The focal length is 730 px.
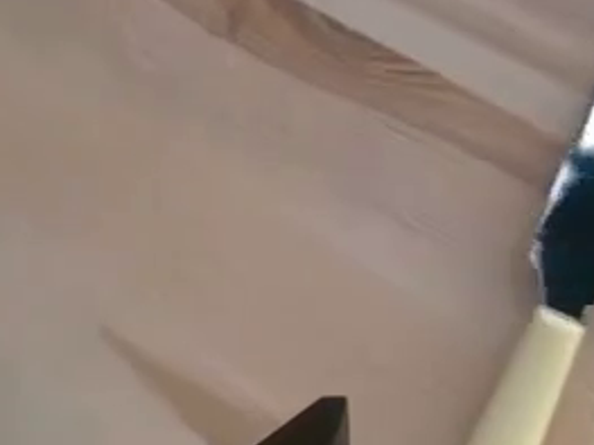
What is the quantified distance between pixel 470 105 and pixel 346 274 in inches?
1.85

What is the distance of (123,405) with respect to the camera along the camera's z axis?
8.41 inches

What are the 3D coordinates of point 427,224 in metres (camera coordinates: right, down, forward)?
(0.028, 0.000, 0.152)

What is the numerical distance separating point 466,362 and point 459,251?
0.024m

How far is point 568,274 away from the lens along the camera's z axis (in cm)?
13.4

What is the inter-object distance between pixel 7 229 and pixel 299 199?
0.326ft

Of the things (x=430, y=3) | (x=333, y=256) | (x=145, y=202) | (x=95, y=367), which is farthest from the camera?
(x=95, y=367)

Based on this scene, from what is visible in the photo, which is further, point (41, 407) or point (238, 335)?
point (41, 407)

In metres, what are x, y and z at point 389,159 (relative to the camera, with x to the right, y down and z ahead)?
(0.020, -0.013, 0.154)

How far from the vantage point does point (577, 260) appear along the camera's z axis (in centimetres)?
13.3

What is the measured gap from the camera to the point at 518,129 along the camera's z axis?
0.452 ft

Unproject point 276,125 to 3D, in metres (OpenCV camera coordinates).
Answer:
(-0.004, -0.021, 0.167)

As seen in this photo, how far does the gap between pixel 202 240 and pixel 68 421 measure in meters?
0.084

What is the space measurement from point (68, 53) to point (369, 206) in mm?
89

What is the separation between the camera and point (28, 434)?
24.0 cm

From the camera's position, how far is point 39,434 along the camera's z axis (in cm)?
23.7

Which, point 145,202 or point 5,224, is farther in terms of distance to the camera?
point 5,224

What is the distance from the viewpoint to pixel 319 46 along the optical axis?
158 mm

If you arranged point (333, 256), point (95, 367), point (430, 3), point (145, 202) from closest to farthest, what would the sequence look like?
point (430, 3)
point (333, 256)
point (145, 202)
point (95, 367)

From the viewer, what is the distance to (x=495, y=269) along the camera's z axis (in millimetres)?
145

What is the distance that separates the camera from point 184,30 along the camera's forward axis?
6.92 inches

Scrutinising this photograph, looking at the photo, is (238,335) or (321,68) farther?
(238,335)
